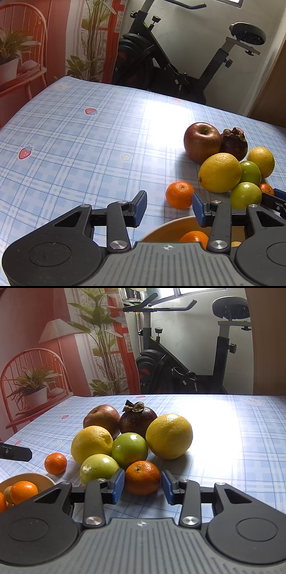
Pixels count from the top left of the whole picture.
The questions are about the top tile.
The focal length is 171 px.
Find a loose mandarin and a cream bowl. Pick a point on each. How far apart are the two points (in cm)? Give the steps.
Loose mandarin: at (180, 195), depth ~ 19.8 cm
Cream bowl: at (170, 228), depth ~ 16.5 cm
Difference across the image ~ 3.1 cm
Depth difference = 19.8 - 16.5 = 3.3 cm
Straight-line distance = sqrt(difference across the image**2 + depth difference**2) = sqrt(3.1**2 + 3.3**2) = 4.5 cm
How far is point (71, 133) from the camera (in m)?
0.26
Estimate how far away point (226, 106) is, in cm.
124.0
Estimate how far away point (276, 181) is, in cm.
29.7
